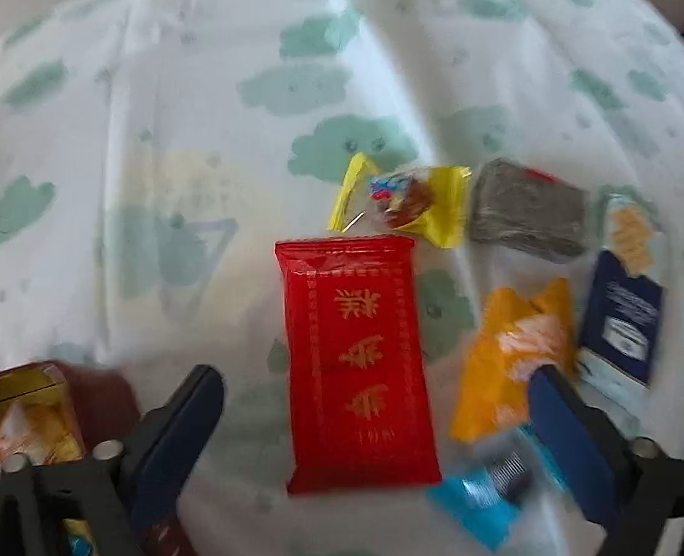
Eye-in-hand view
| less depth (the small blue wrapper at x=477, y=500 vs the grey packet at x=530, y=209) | the small blue wrapper |
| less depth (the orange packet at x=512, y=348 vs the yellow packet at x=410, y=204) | the orange packet |
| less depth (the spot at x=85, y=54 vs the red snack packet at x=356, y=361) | the red snack packet at x=356, y=361 |
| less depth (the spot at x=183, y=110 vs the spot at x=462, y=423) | the spot at x=462, y=423 |
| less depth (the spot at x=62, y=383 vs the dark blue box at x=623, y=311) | the spot at x=62, y=383 |
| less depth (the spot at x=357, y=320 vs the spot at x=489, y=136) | the spot at x=357, y=320 |
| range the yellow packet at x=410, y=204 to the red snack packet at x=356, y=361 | 7.0 cm |
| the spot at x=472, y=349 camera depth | 15.2 cm |
